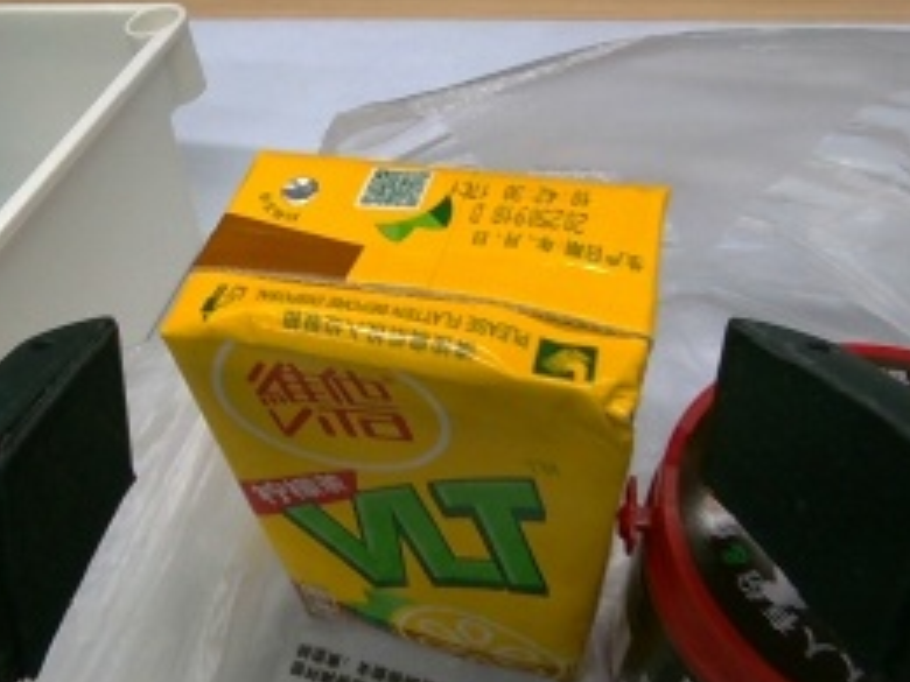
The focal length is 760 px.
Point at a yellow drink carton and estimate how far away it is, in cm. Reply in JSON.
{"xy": [432, 347], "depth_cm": 9.2}
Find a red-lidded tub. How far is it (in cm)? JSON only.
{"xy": [680, 655], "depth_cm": 11.1}
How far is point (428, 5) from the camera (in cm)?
40.1
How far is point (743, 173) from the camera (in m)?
0.17
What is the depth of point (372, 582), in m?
0.15
